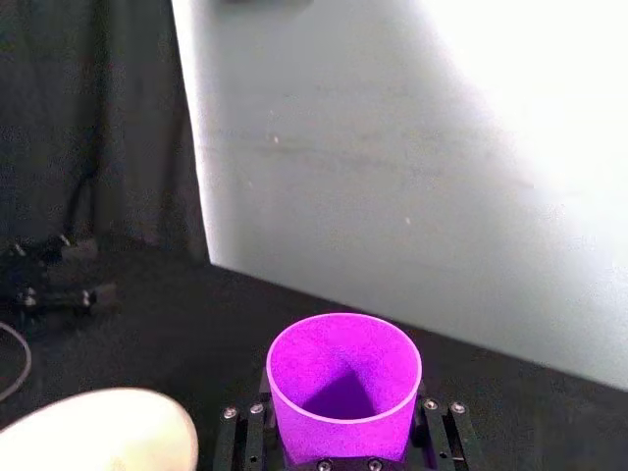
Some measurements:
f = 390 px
how far is the spot at pixel (x=220, y=261) from the spot at pixel (x=76, y=389) in real life
approx. 0.727 m
Checking: how far is the spot at pixel (x=81, y=161) from my camera right now?
approx. 0.819 m
Quick one: how much further out is the spot at pixel (x=198, y=80) than the spot at pixel (x=76, y=389)?
approx. 0.567 m
Tell me the distance between the camera and the spot at pixel (x=315, y=32).
approx. 0.753 m
